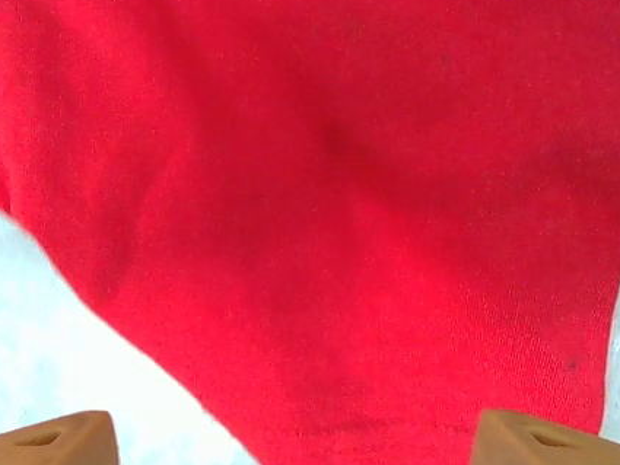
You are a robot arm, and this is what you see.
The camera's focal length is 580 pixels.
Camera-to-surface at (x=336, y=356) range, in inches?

5.9 in

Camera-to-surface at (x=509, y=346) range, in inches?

5.7 in

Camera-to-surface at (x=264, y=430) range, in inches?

6.2 in

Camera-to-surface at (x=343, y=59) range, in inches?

4.9 in

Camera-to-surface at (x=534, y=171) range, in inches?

5.1 in

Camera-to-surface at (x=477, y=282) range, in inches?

5.5 in

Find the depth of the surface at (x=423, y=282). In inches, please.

5.5 in

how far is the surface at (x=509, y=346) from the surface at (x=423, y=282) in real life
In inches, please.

1.1 in

